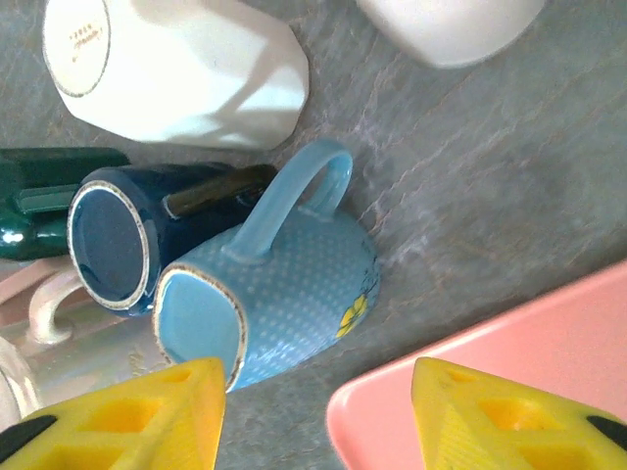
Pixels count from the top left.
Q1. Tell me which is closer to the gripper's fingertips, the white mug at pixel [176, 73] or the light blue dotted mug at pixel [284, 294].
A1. light blue dotted mug

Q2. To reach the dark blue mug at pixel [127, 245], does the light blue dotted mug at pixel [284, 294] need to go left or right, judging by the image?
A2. left

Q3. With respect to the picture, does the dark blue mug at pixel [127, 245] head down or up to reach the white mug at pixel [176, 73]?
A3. up

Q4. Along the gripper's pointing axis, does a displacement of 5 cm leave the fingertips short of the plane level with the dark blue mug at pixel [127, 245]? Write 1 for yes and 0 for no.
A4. 1

